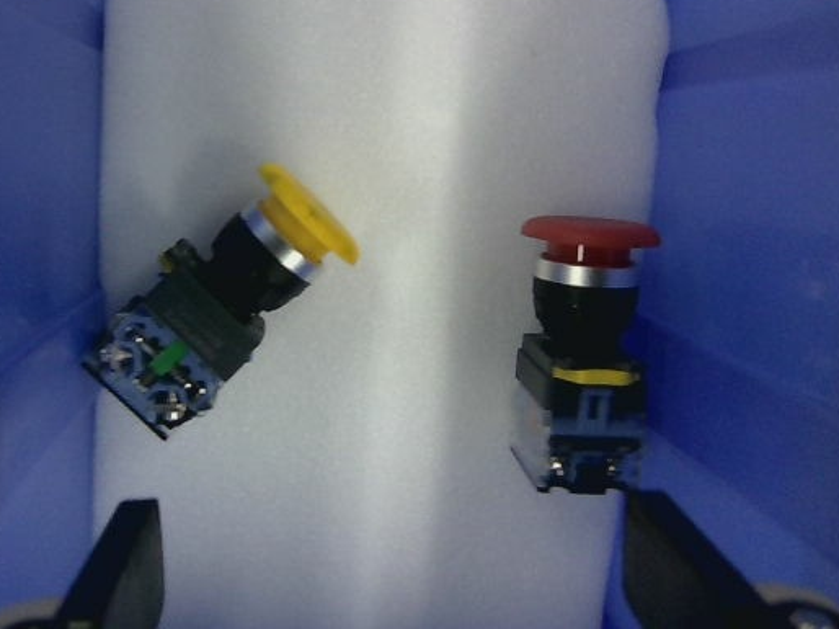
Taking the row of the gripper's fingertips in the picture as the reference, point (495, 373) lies above it.
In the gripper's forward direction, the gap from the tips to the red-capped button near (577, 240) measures 5.9 centimetres.
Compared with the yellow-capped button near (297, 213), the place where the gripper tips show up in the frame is lower.
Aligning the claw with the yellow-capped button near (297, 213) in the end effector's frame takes 2.1 centimetres to the left and 5.9 centimetres up.
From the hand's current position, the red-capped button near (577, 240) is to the right.
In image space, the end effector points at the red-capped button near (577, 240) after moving up.
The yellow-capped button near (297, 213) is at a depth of 20.0 centimetres.
